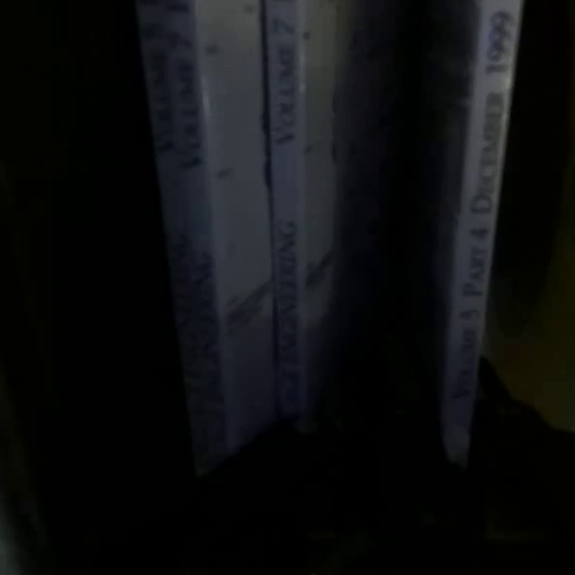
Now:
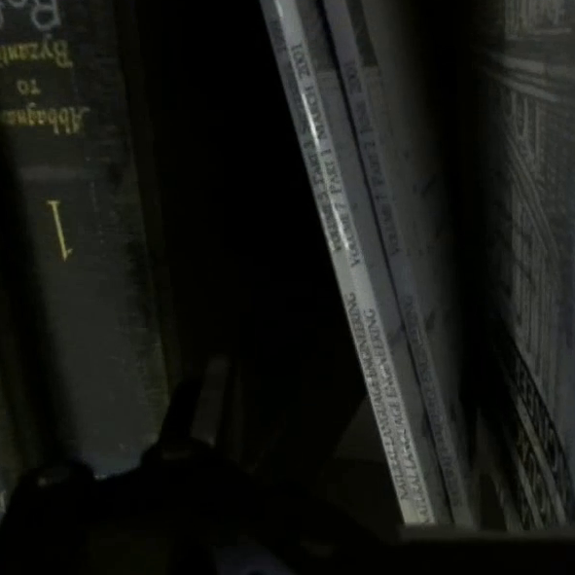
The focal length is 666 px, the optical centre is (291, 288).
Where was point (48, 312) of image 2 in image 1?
out of view
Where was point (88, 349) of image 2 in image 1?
out of view
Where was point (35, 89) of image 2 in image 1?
out of view
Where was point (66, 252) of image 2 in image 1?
out of view
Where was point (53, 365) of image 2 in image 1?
out of view
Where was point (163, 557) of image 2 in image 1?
on the gripper
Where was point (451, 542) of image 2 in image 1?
on the gripper
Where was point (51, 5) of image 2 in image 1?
out of view
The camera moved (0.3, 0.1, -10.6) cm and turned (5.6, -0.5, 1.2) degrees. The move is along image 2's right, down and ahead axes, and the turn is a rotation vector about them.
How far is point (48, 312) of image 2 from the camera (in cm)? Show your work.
Same point in image 1: out of view, so can't triangulate
Depth ≈ 18.1 cm
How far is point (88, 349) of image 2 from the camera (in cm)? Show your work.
Same point in image 1: out of view, so can't triangulate
Depth ≈ 18.2 cm
